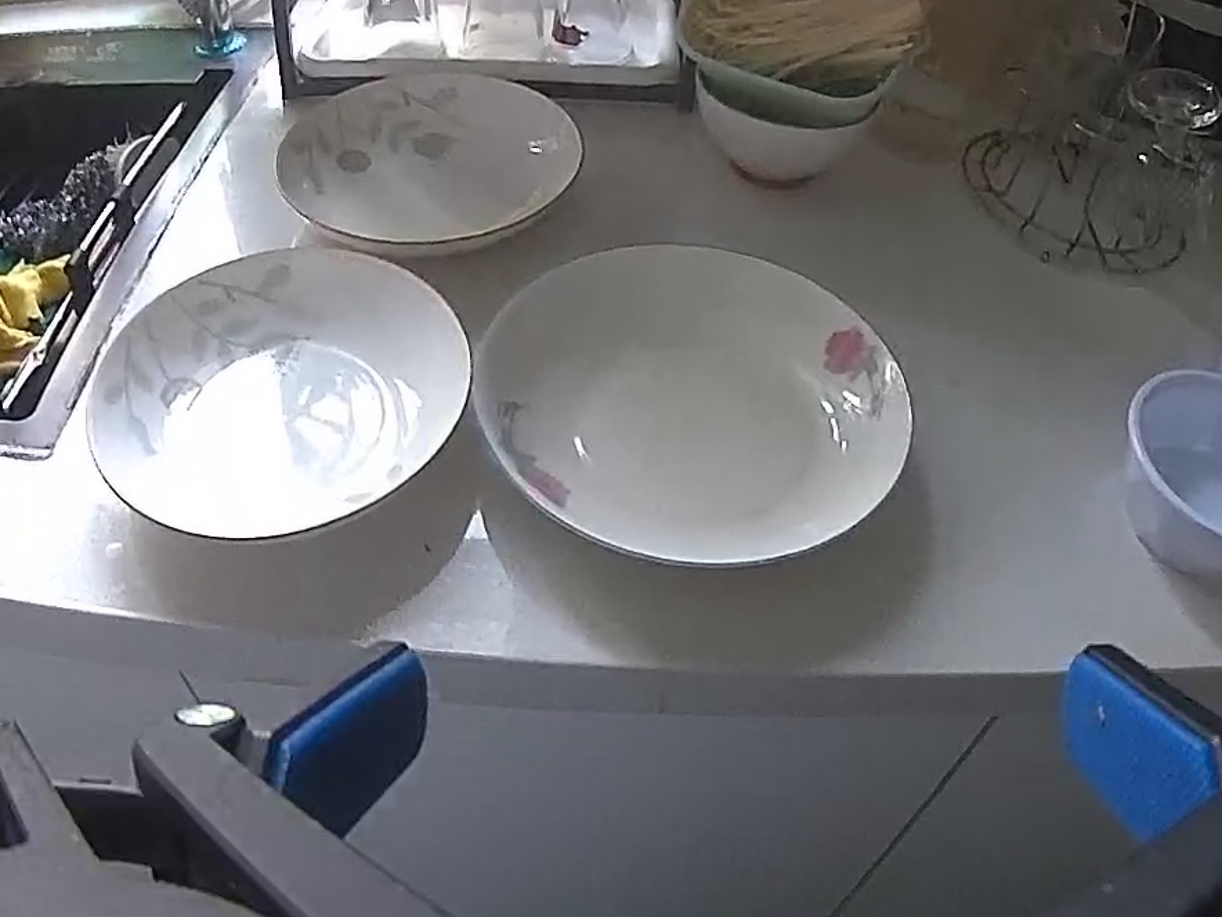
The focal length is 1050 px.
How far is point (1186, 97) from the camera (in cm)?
58.6
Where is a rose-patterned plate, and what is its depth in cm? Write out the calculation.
Pixel: (691, 404)
Endpoints: (475, 387), (911, 424)
Size in pixels = sqrt((911 - 475)**2 + (424 - 387)**2) = 438 px
Actual size ~ 20.1 cm
Depth = focal length * actual size / size in pixels = 1050 * 20.1 / 438 = 48.2 cm
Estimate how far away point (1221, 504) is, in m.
0.527
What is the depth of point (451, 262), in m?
0.562
